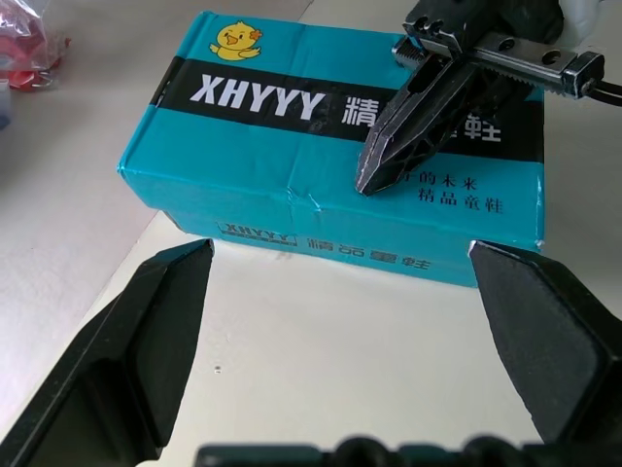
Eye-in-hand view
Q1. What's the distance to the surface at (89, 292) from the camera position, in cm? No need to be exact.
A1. about 25 cm

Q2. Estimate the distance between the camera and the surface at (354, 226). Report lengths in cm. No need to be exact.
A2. about 19 cm

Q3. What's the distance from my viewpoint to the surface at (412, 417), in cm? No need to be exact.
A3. about 20 cm

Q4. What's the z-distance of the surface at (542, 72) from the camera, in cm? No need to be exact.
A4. about 14 cm

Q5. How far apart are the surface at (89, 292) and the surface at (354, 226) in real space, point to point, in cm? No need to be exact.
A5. about 19 cm

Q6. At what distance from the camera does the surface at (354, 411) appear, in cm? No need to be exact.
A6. about 21 cm

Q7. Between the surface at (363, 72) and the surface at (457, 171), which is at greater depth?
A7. the surface at (363, 72)

